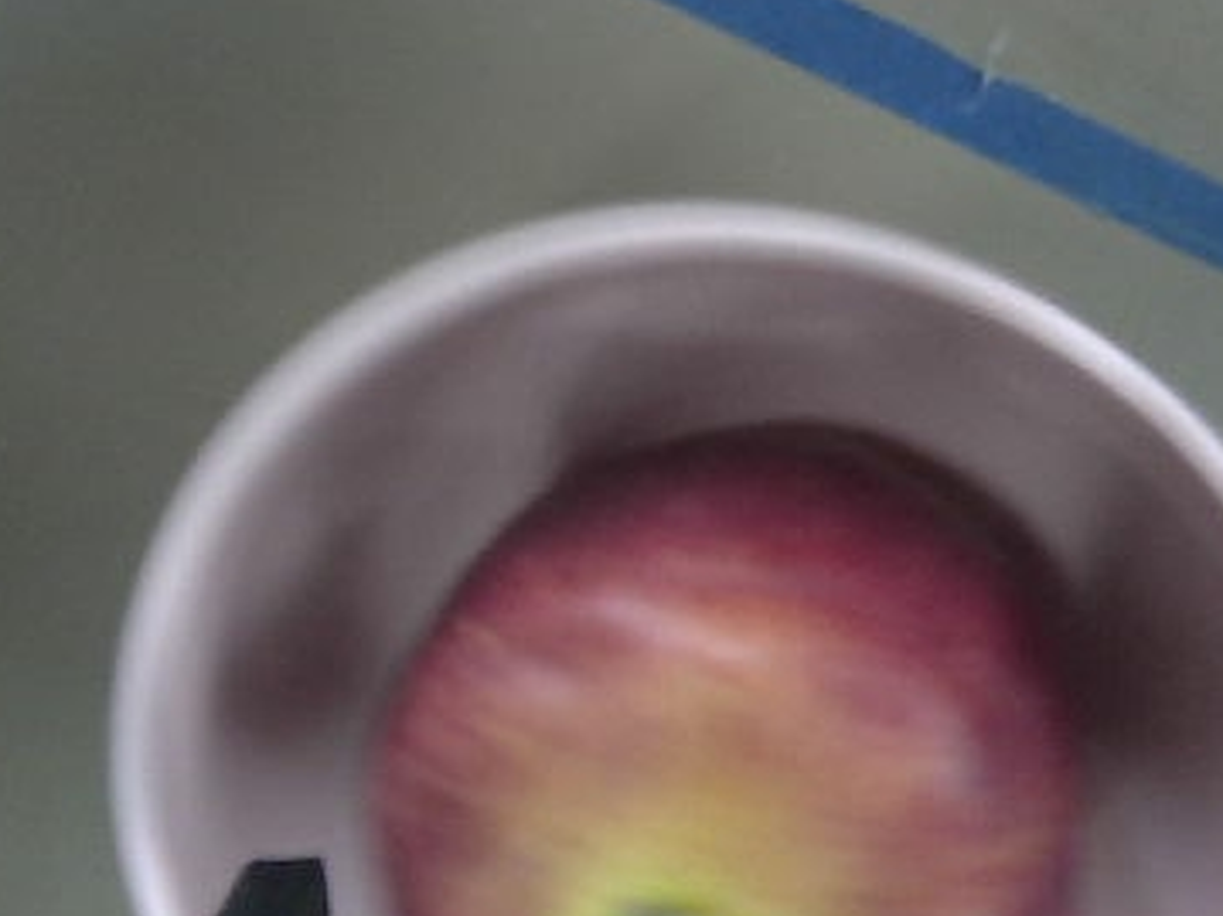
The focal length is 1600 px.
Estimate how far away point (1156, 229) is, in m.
0.207
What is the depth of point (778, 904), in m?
0.165
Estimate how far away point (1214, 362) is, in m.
0.213
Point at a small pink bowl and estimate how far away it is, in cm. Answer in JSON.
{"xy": [550, 342], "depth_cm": 19.6}
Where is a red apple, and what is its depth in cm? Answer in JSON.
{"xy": [723, 764], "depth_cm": 16.2}
